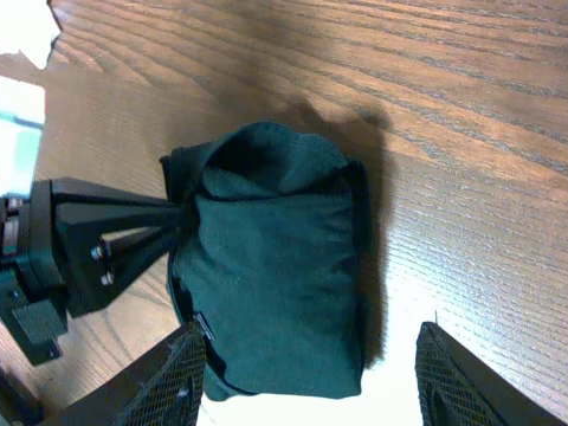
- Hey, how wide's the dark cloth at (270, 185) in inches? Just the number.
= 4.8
